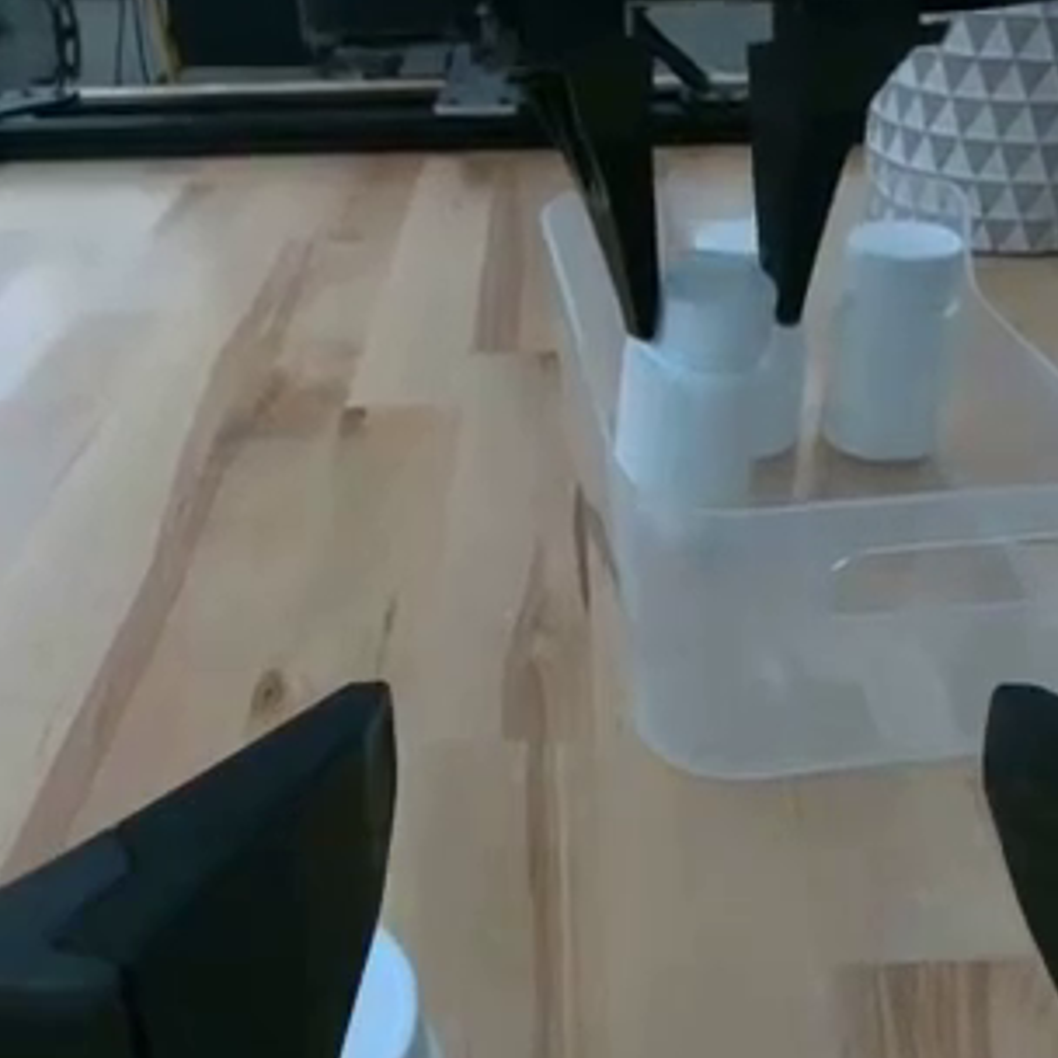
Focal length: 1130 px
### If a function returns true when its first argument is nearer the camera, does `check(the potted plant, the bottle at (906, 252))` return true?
no

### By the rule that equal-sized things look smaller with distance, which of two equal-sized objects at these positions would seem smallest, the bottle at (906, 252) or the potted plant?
the potted plant

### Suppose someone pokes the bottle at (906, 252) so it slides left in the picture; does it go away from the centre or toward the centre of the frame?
toward the centre

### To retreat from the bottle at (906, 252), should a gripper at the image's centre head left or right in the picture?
left

